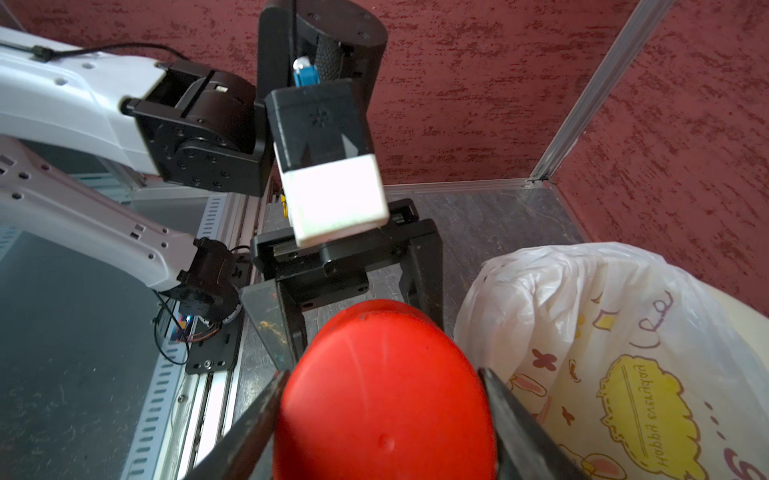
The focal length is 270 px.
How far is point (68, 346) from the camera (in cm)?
42.5
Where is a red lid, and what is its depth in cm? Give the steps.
Pixel: (385, 405)
Edge pixels: (285, 390), (483, 389)
Apparent size = sqrt((483 - 285)^2 + (390 - 389)^2) = 198 px
True size: about 5.7 cm
Depth = focal length * true size / apparent size = 270 * 5.7 / 198 = 7.8 cm
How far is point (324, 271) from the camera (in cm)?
15.5
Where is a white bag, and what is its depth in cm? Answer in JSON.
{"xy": [623, 357], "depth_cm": 24.6}
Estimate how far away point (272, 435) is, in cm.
8.0
